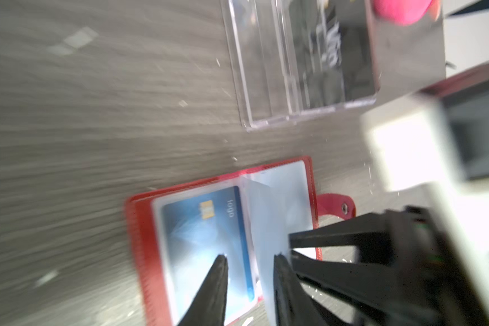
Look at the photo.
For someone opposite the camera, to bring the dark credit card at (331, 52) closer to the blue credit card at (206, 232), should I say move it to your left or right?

right

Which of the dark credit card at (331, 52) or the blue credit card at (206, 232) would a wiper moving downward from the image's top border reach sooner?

the dark credit card

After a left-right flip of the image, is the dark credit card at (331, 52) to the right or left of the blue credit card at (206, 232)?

left

